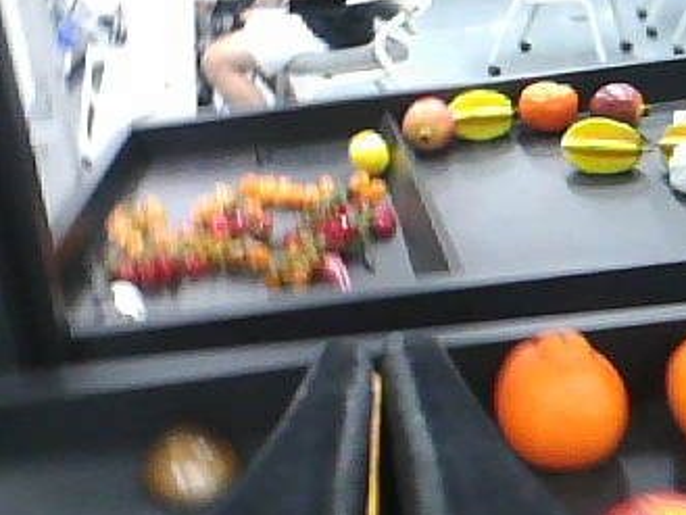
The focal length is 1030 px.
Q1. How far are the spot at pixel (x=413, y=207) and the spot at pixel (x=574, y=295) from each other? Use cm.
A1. About 39.5 centimeters, straight-line.

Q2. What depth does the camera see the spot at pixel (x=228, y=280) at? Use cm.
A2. It's about 122.0 centimeters away.

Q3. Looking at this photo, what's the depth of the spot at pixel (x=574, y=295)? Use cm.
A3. Maybe 96.1 centimeters.

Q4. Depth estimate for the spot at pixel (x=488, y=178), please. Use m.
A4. I'd estimate 1.466 meters.

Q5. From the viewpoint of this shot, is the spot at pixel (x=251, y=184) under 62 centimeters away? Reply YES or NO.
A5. NO

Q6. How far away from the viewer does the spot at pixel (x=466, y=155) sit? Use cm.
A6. That's 157.5 centimeters.

